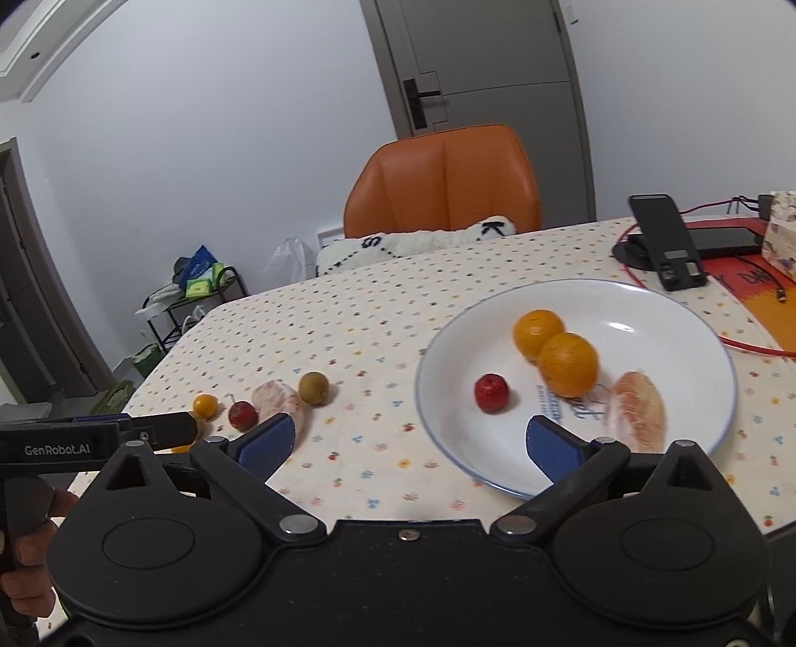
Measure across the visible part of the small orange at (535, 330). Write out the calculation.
Actual size: about 3.6 cm
Edge pixels: (518, 349), (553, 312)
Apparent size = sqrt((553 - 518)^2 + (349 - 312)^2) = 51 px
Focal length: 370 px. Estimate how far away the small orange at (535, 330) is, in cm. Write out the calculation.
Depth = focal length * actual size / apparent size = 370 * 3.6 / 51 = 26.1 cm
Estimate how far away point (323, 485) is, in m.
0.222
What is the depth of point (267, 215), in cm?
170.9
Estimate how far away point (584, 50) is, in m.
1.117
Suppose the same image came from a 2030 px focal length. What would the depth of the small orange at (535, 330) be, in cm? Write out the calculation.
Depth = focal length * actual size / apparent size = 2030 * 3.6 / 51 = 143.3 cm
